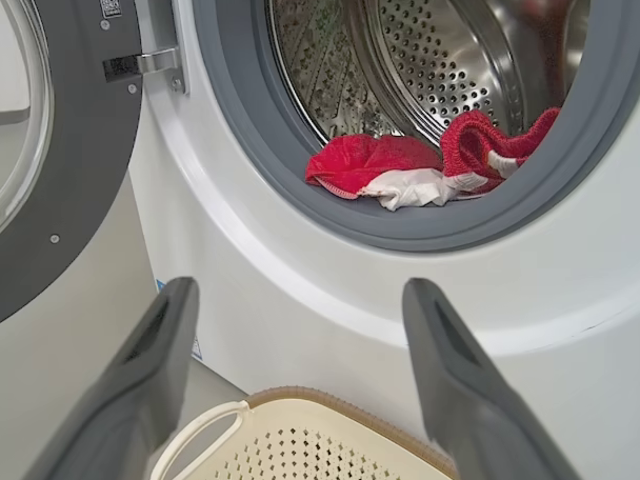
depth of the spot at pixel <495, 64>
643 millimetres.
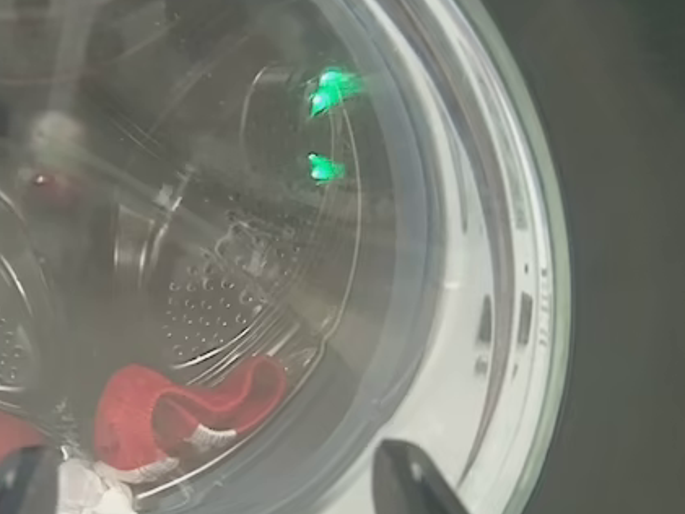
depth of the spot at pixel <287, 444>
363 millimetres.
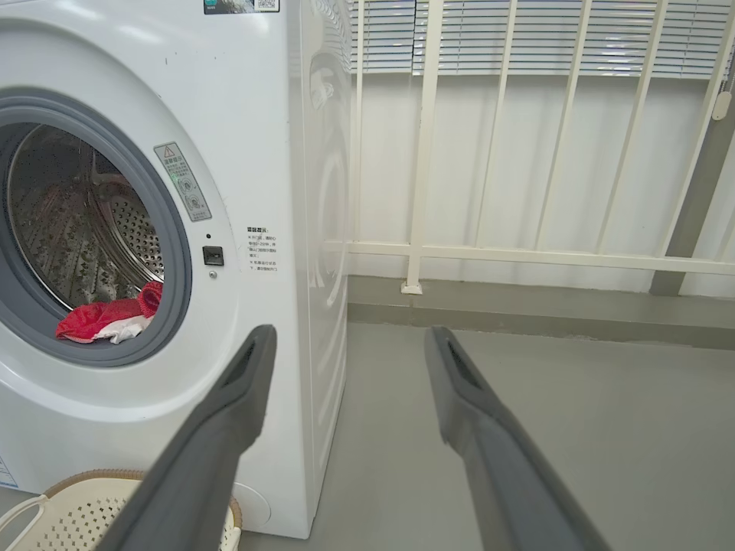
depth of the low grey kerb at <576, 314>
1214 millimetres.
